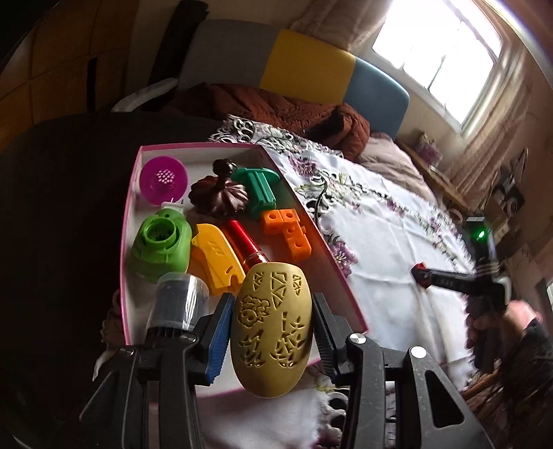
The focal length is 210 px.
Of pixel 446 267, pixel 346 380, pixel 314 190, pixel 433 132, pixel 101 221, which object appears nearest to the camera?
pixel 346 380

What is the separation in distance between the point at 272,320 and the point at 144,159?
10.98 inches

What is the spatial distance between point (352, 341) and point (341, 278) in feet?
0.426

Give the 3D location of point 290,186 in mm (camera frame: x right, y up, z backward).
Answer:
(23, 69, -261)

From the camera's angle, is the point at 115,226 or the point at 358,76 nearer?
the point at 115,226

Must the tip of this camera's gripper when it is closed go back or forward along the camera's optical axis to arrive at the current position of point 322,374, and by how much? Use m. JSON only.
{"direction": "forward", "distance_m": 0.031}

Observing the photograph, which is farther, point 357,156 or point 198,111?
point 357,156

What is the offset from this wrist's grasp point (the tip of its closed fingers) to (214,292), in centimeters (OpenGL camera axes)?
(-4.6, -0.6, -3.4)

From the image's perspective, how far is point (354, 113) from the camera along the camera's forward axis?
2.247ft

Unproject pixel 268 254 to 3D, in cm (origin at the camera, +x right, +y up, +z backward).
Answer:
(-0.4, -1.4, -22.2)

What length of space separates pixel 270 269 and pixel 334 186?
30.3cm

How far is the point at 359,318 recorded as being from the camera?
0.569 ft

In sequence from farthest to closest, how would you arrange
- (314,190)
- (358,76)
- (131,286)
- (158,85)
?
(358,76), (158,85), (314,190), (131,286)

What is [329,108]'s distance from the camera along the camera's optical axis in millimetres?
688

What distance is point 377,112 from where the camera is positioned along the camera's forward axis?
2.704 ft

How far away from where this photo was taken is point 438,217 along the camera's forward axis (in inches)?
21.21

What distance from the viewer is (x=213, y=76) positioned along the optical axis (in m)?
0.702

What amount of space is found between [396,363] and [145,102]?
33.91 inches

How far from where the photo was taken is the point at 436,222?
1.652 ft

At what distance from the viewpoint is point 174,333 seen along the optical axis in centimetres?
10.7

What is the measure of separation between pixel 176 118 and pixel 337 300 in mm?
466

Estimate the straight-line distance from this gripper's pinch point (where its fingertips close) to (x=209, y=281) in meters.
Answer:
0.063

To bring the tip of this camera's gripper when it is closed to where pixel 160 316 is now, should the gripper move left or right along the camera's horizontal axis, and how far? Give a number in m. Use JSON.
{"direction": "left", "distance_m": 0.067}

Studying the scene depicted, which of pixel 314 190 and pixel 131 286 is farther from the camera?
pixel 314 190

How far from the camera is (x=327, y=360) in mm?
74

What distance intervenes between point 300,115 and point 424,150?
107.7 cm

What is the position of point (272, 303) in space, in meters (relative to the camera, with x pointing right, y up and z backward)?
(0.000, -0.029, -0.097)
